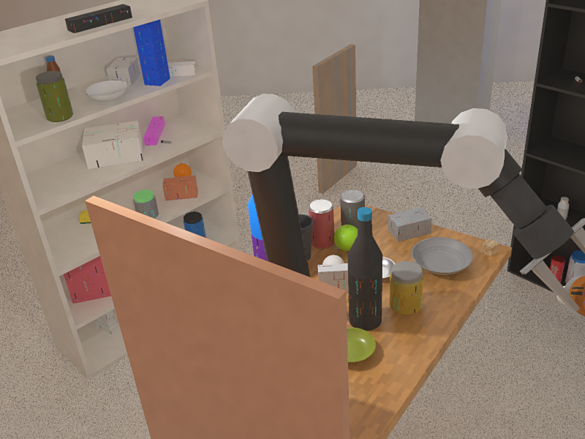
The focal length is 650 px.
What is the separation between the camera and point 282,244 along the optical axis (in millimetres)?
1100

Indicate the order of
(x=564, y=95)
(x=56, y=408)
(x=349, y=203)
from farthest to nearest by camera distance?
(x=564, y=95)
(x=56, y=408)
(x=349, y=203)

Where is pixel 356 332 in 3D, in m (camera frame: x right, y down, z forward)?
(0.144, 0.254, 1.468)

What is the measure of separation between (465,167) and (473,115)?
0.089 meters

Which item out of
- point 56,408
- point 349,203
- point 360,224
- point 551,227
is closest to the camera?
point 551,227

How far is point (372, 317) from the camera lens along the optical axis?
147.1cm

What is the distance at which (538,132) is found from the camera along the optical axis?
2.655 metres

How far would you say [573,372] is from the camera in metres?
2.454

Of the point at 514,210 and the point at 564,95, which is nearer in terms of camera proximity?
the point at 514,210

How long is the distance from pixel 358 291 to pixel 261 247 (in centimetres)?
27.2

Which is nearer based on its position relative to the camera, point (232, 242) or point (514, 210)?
point (514, 210)

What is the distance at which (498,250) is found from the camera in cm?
171.4

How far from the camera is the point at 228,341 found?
111.1 cm

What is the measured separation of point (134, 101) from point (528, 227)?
1633 millimetres

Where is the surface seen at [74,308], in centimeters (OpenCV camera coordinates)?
(-84.7, 34.5, 253.3)

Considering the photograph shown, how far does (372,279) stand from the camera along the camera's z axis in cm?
141.3

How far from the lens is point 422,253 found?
5.585 ft

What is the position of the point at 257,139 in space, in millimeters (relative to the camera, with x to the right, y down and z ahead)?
(-53, -121, 983)

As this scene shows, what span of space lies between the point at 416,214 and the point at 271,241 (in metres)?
0.788

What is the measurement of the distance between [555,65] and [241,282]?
2.013 meters

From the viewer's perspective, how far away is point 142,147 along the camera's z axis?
250.5 cm

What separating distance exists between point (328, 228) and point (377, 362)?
1.452 ft

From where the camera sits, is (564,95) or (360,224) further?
(564,95)
